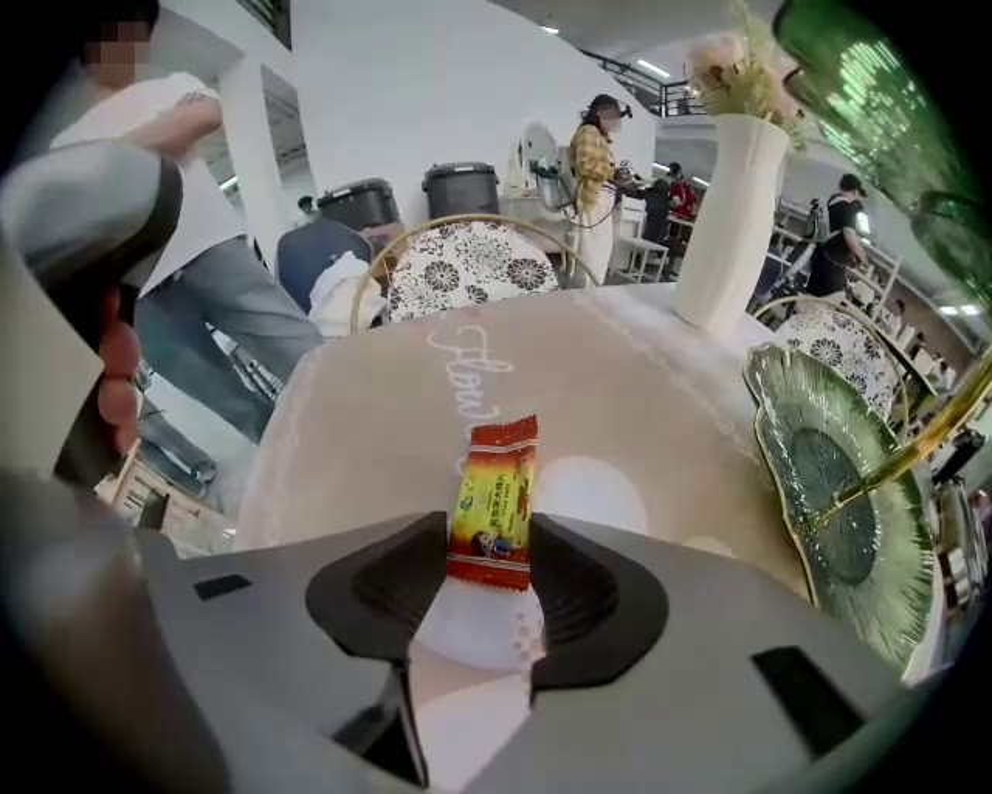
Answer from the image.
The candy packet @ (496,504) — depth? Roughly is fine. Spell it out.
Ten centimetres
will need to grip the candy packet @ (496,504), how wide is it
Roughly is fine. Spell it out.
Four centimetres
